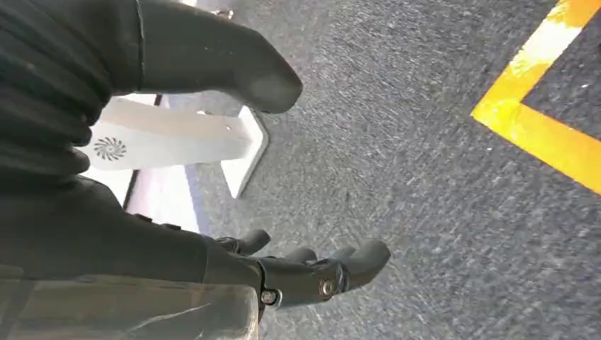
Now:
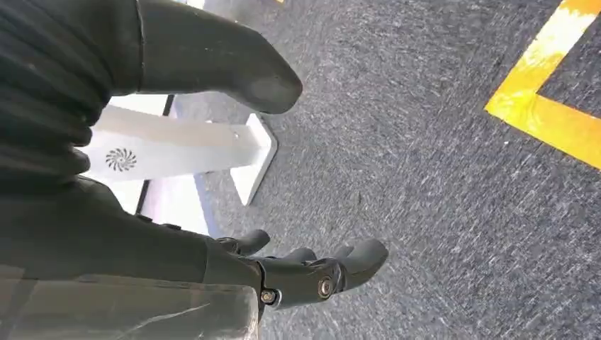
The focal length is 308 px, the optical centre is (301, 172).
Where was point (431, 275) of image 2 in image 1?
[412, 274]
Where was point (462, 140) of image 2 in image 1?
[448, 144]
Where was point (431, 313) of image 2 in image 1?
[411, 310]
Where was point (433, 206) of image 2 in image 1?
[417, 207]
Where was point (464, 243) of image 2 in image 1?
[445, 244]
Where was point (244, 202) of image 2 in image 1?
[234, 195]
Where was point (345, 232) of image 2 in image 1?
[332, 229]
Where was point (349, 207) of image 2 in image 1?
[337, 204]
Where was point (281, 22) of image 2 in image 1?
[276, 15]
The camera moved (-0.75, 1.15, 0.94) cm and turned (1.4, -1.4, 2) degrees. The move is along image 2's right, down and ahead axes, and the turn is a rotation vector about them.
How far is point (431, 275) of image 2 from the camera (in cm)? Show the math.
In image 1: (412, 274)
Lens distortion: small
Without the rotation = (412, 274) rotated by (-1.4, 1.4, -2) degrees = (425, 279)
Shift in x = 425 - 431 = -6 px, too small to triangulate
Depth by eye ~ 63.2 cm
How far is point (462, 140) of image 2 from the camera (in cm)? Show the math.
In image 1: (448, 144)
Lens distortion: small
Without the rotation = (448, 144) rotated by (-1.4, 1.4, -2) degrees = (456, 146)
Shift in x = 456 - 462 = -6 px, too small to triangulate
Depth by eye ~ 61.4 cm
